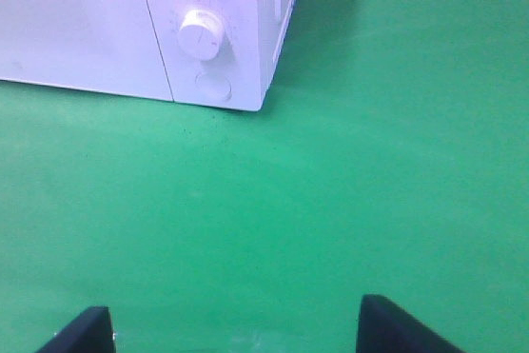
Prompt: In the camera image, which side of the hand is the knob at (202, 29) on: right or left?
Response: left

Prompt: Would the round button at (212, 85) come within reach after the fingertips travel 0.5 metres straight toward it?
Response: yep

Prompt: To be placed on the round button, does the knob have to go down or up in the frame?
Response: down

Prompt: Should the gripper move down or up in the image to line up with the microwave at (208, 52)?
Response: up

Prompt: Would the gripper's fingertips pass the microwave at (208, 52) on a forward move of 0.2 metres?
Response: nope

